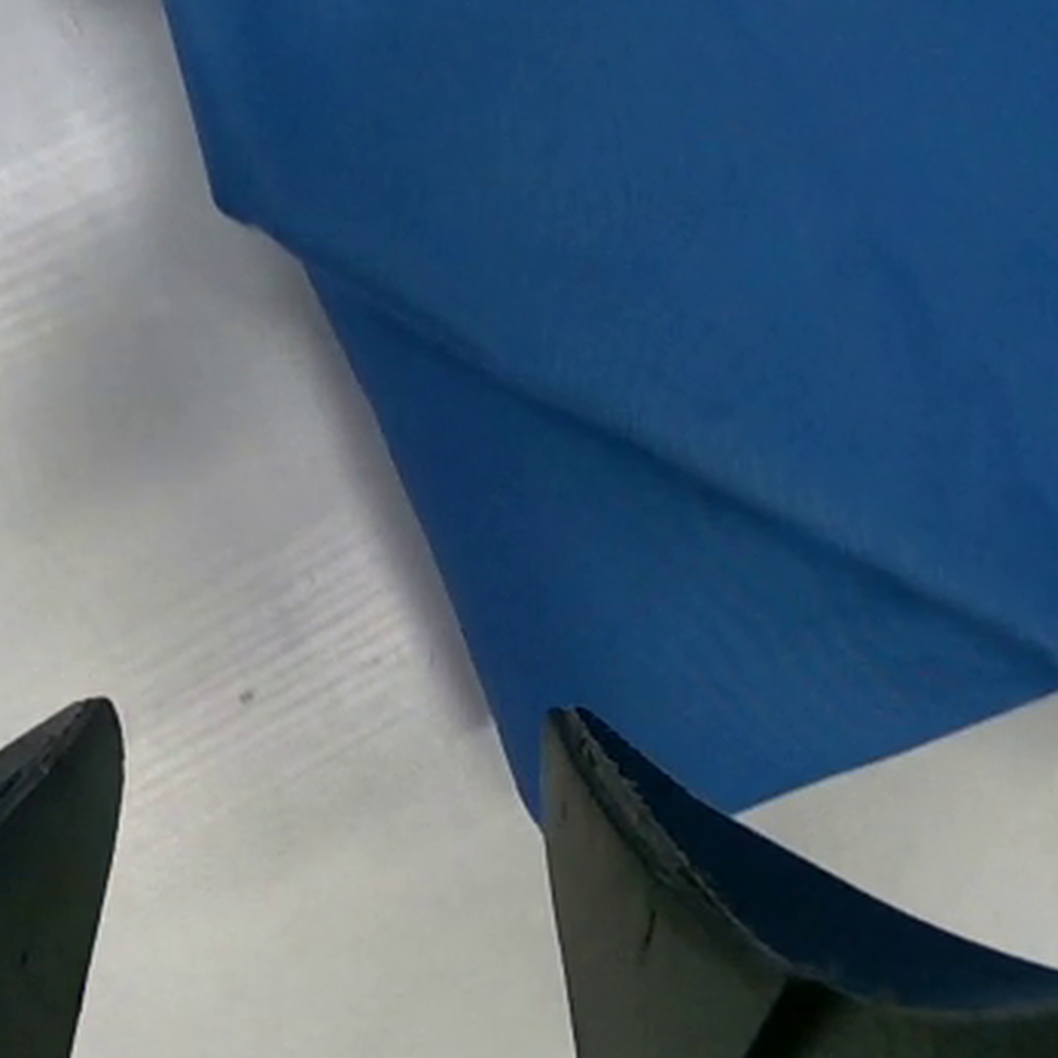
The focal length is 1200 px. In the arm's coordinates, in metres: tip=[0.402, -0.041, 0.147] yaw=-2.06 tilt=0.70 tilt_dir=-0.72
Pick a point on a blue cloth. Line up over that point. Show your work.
Blue cloth: at (809, 245)
Going straight down, the gripper lands at: (253, 554)
Error right in the image ~ 0.089 m
Error up in the image ~ 0.064 m
Image right, in the arm's axes = (cos(yaw), sin(yaw)) = (cos(-2.06), sin(-2.06)) = (-0.470, -0.883)
Image up, in the arm's axes = (-sin(yaw), cos(yaw)) = (0.883, -0.470)
Move = error right * image right + error up * image up = 0.089 * (-0.470, -0.883) + 0.064 * (0.883, -0.470) = (0.015, -0.109) m
Target = tip + move = (0.402, -0.041) + (0.015, -0.109) = (0.417, -0.150) m
Length of the move = sqrt(0.015**2 + (-0.109)**2) = 0.110 m
Lined up already (within 0.02 m)? 0.110 >= 0.02, so no
